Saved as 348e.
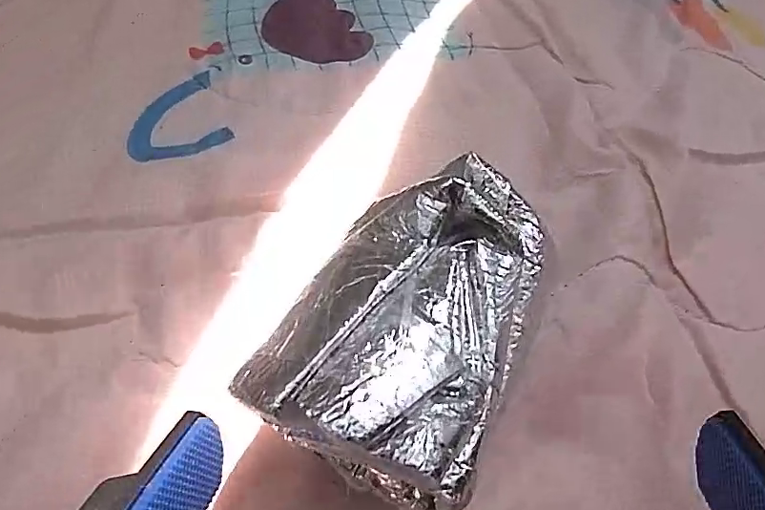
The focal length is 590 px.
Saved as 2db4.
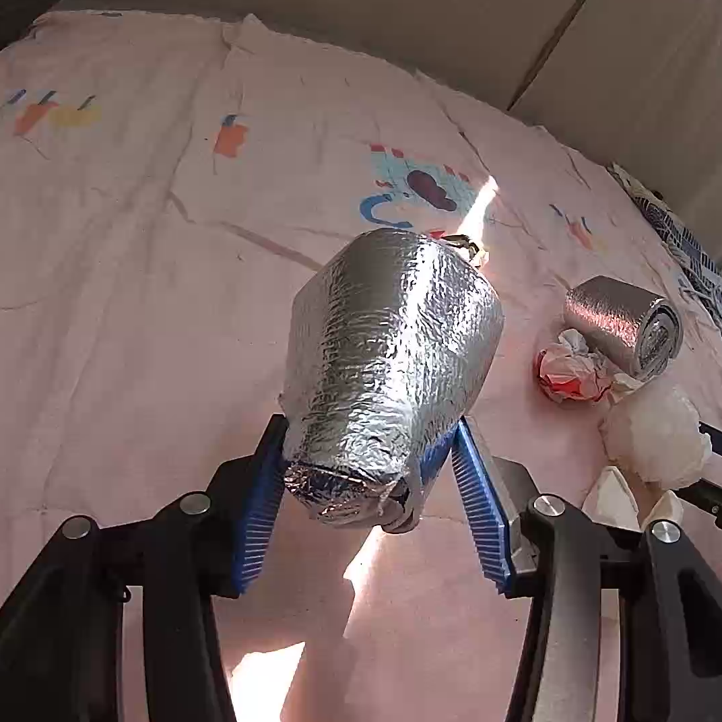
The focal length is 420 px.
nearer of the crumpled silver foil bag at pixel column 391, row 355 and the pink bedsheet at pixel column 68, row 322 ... the crumpled silver foil bag
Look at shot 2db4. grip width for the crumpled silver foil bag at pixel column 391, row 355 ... 6 cm
